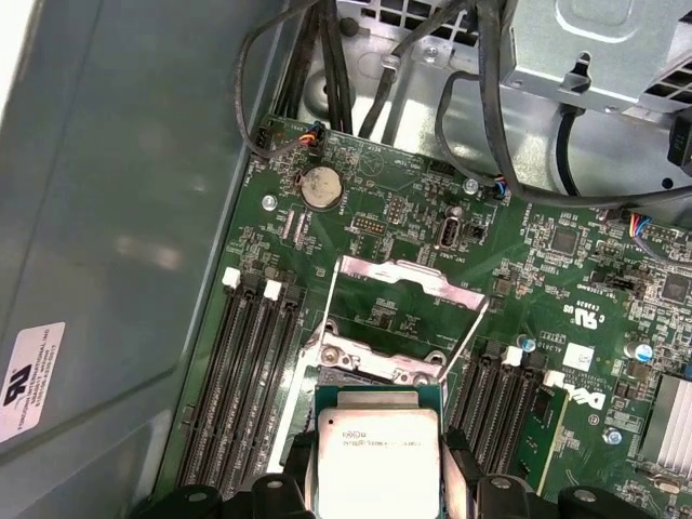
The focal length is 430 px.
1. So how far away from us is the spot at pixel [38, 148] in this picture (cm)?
9.0
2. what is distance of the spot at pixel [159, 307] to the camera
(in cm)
17.2
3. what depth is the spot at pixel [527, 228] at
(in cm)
21.1
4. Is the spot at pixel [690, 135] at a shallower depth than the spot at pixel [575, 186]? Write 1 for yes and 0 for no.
1
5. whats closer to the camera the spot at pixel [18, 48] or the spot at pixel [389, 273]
spot at pixel [18, 48]
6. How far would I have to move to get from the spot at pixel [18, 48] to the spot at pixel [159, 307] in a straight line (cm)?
11.4
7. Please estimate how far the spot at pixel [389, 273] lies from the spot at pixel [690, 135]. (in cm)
13.5
